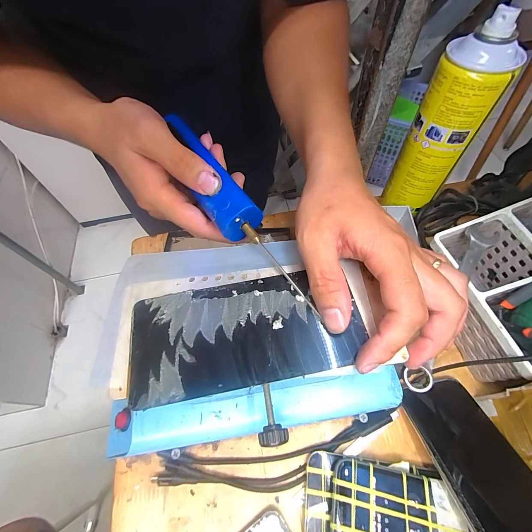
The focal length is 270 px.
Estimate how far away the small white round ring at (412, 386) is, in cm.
22.3
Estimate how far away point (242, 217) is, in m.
0.201
